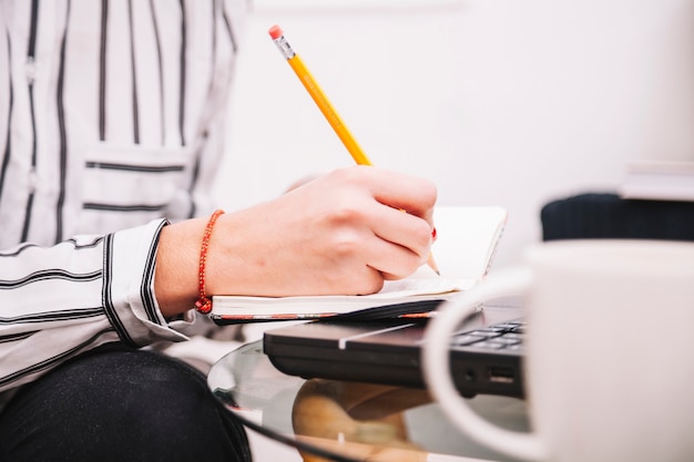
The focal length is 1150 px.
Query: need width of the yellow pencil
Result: Approx. 0.8 cm.
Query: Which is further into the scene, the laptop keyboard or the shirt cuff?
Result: The shirt cuff.
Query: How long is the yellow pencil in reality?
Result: Approx. 20.4 cm.
